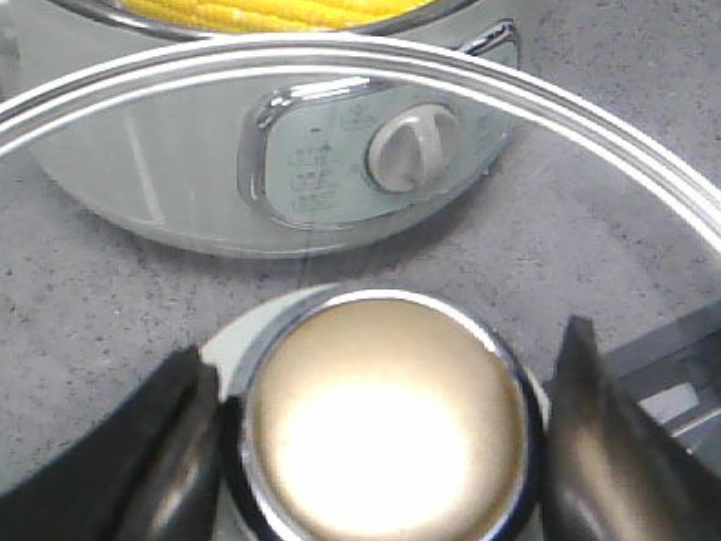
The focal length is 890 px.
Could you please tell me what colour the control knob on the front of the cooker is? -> Light grey or off-white
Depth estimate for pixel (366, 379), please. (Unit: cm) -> 11.9
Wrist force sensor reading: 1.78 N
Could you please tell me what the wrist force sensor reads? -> The wrist force sensor reads 1.78 N.
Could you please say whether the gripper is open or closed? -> The gripper is closed around the knob of the lid.
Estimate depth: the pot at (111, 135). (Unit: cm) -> 33.7
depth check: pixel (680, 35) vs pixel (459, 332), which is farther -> pixel (680, 35)
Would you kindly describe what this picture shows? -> A gripper is holding a clear lid by its round, shiny knob above a speckled grey surface, with a pale electric cooker containing something yellow behind it.
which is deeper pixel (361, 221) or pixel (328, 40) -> pixel (361, 221)
